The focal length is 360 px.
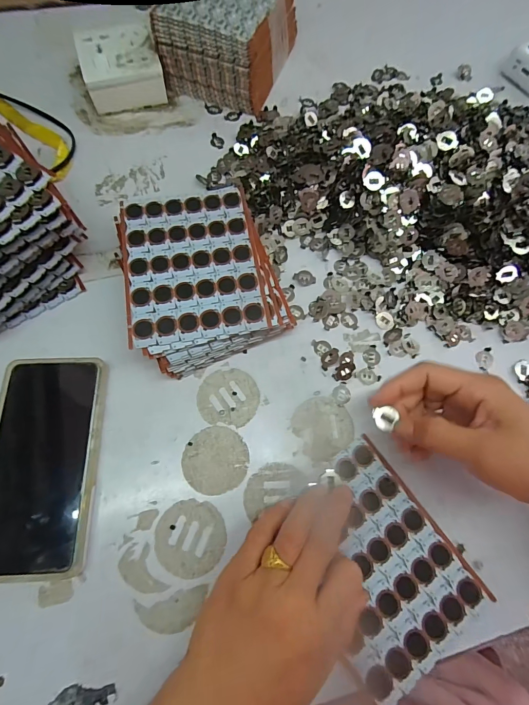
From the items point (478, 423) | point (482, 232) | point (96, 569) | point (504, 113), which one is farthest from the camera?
point (504, 113)

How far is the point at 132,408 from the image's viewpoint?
31.0 centimetres

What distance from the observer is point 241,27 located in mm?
379

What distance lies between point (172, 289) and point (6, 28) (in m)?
0.50

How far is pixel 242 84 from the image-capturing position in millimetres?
409

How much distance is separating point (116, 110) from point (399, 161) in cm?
33.9

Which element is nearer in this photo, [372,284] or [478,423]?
[478,423]

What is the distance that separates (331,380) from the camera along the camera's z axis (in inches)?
12.80

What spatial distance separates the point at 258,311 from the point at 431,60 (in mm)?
471

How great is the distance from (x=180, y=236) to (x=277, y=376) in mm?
156

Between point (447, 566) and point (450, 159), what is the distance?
359 mm

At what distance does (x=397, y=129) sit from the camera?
364 millimetres

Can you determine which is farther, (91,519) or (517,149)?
(517,149)

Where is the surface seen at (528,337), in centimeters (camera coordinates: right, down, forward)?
(25.3, -1.4, 34.3)

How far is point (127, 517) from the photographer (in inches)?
11.03

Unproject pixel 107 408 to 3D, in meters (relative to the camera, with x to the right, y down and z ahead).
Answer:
(-0.135, 0.049, 0.308)

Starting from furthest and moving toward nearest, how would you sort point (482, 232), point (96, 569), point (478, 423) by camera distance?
point (482, 232)
point (96, 569)
point (478, 423)

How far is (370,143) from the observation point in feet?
1.17

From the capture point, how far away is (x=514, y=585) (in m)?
0.27

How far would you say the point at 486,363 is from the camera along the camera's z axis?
0.34 m

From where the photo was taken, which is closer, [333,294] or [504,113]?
[333,294]

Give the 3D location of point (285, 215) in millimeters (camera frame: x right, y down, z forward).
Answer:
(22, -145, 376)

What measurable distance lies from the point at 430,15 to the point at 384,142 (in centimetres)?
35.2
